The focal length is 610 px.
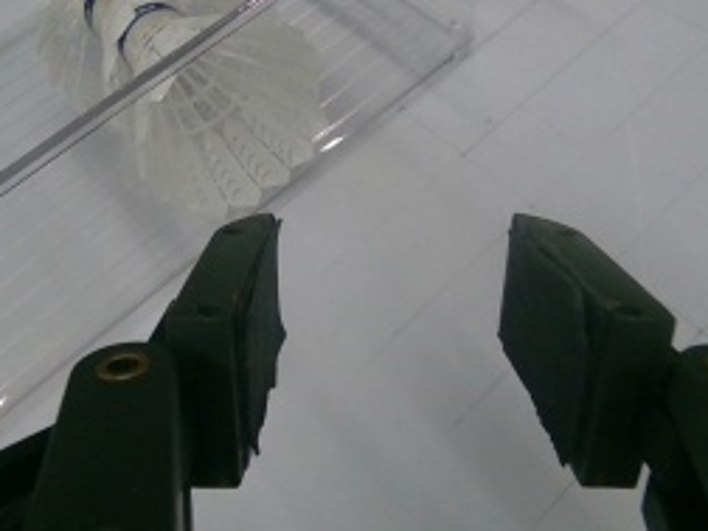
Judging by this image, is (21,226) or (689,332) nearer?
(689,332)

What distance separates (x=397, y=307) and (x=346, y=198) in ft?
0.143

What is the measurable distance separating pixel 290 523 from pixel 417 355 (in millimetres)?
57

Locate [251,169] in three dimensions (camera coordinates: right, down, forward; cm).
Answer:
(-3.5, -3.3, 21.0)

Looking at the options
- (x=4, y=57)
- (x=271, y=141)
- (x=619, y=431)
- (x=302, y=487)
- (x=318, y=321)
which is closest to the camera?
(x=619, y=431)

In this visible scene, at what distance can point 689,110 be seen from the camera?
0.688ft

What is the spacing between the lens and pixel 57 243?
0.682 ft

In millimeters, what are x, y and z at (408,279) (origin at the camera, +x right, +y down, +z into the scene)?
(17, 4, 191)

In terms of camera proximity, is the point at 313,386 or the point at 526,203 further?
the point at 526,203

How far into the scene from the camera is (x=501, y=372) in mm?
175

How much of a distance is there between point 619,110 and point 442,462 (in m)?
0.135

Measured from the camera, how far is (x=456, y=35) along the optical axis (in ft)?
0.772

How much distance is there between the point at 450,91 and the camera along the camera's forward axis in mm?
224

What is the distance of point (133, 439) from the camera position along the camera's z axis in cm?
6.0

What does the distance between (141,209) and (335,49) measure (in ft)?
0.320

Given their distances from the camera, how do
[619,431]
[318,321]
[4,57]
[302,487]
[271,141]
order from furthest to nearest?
1. [4,57]
2. [271,141]
3. [318,321]
4. [302,487]
5. [619,431]

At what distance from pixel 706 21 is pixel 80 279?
0.802ft

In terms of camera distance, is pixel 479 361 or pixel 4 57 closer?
pixel 479 361

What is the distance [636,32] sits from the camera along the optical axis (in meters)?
0.228

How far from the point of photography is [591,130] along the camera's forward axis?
0.688 ft

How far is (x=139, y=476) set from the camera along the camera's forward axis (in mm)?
56

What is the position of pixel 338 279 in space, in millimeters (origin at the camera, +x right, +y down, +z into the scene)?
(-5, 4, 193)

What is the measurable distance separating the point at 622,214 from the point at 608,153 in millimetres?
24
